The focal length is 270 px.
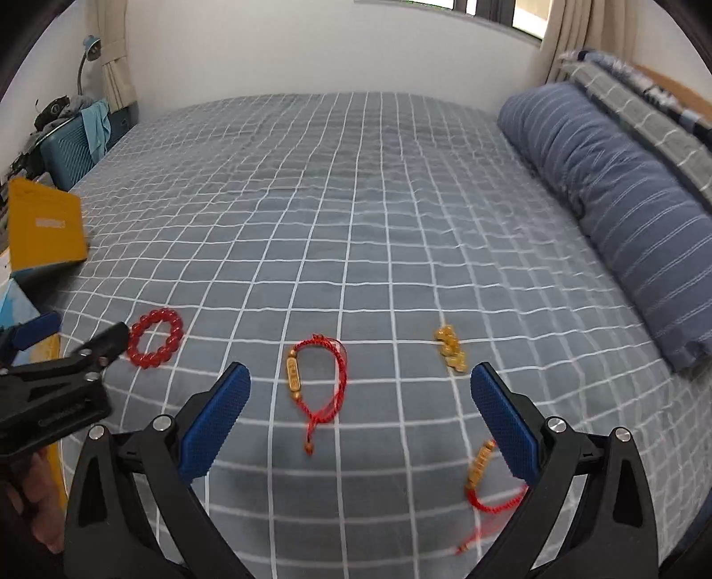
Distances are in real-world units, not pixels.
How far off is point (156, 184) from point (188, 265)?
362 mm

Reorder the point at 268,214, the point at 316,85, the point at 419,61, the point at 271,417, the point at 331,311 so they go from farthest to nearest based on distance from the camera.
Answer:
1. the point at 316,85
2. the point at 419,61
3. the point at 268,214
4. the point at 331,311
5. the point at 271,417

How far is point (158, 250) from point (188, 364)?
8.02 inches

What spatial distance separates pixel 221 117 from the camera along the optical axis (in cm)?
66.1

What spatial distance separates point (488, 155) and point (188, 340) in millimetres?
751

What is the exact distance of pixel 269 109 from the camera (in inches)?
27.38

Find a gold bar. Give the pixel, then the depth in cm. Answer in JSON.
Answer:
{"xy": [293, 375], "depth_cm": 20.6}

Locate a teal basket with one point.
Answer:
[71, 151]

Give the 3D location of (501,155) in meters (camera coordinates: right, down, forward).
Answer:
(0.381, -0.371, 0.623)

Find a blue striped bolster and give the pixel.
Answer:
(623, 209)

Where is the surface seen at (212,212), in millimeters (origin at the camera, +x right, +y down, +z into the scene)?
(-238, -122, 372)

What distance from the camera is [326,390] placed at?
20.4 cm

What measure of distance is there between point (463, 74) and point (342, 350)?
1023 mm

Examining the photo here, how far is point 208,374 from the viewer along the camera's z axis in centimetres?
19.9

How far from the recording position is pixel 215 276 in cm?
27.9

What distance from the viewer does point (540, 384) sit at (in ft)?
0.69

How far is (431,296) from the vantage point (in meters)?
0.28

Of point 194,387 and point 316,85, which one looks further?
point 316,85

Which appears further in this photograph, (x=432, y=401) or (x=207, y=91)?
(x=207, y=91)

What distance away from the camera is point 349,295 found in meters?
0.27
